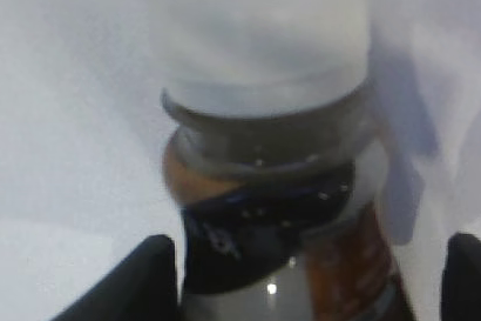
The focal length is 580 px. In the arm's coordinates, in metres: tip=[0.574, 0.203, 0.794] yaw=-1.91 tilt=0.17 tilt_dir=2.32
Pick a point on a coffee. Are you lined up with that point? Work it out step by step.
Coffee: pixel (277, 273)
Spot straight below the gripper: (310, 276)
Offset right in the image ≈ -0.004 m
Offset up in the image ≈ 0.025 m
Image right, in the arm's axes = (cos(yaw), sin(yaw)) = (cos(-1.91), sin(-1.91)) = (-0.333, -0.943)
Image up, in the arm's axes = (-sin(yaw), cos(yaw)) = (0.943, -0.333)
Move = offset right × image right + offset up × image up = -0.004 × (-0.333, -0.943) + 0.025 × (0.943, -0.333) = (0.025, -0.005) m
New position = tip + move = (0.574, 0.203) + (0.025, -0.005) = (0.599, 0.198) m
Distance to move = √(0.025² + (-0.005)²) = 0.025 m
Lined up (within 0.02 m)? 0.025 ≥ 0.02, so no
